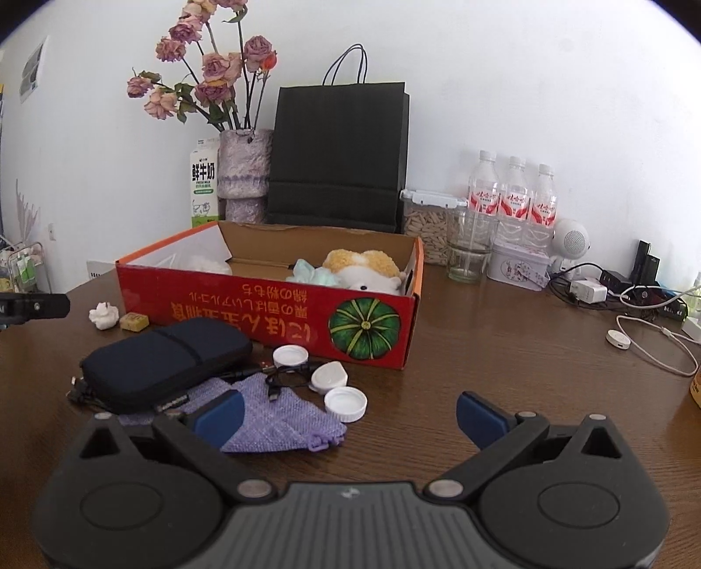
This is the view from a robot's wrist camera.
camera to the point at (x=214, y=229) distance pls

48.3 centimetres.

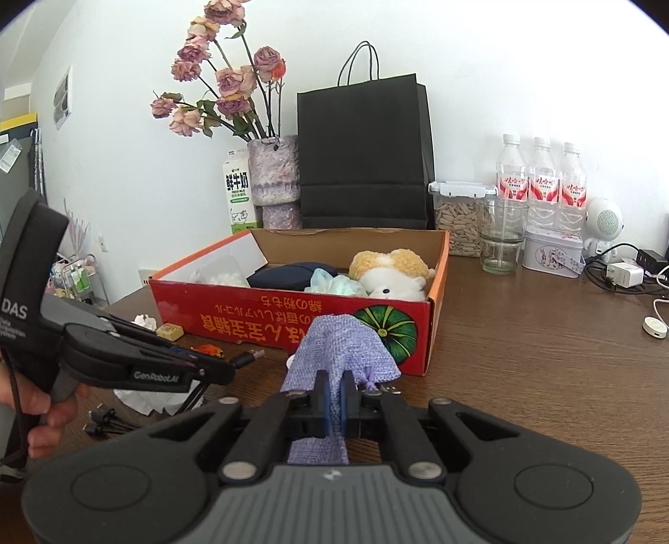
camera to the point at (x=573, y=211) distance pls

45.3 centimetres.

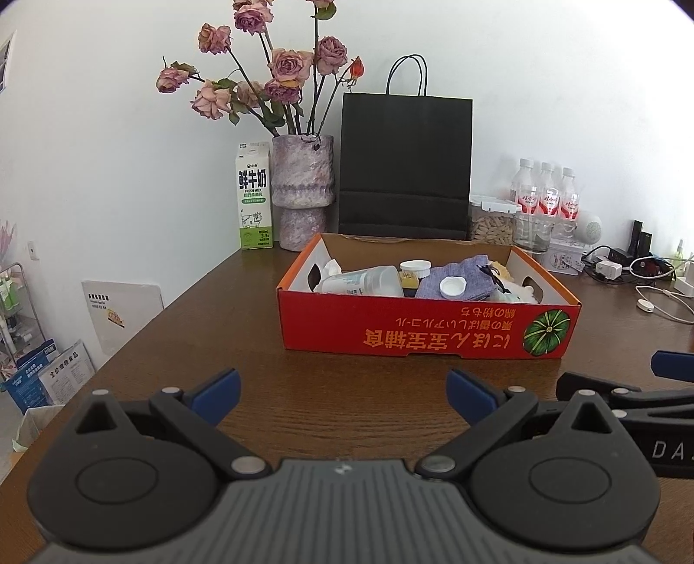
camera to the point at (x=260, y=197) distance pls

65.2 centimetres.

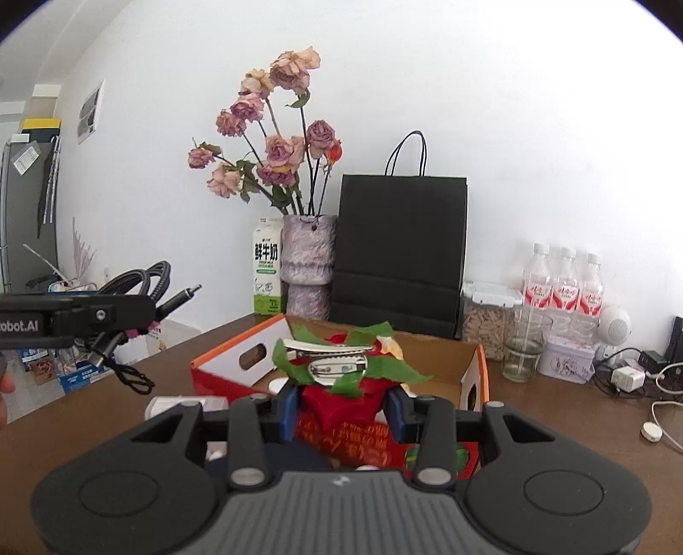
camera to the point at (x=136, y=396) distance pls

37.8 centimetres.

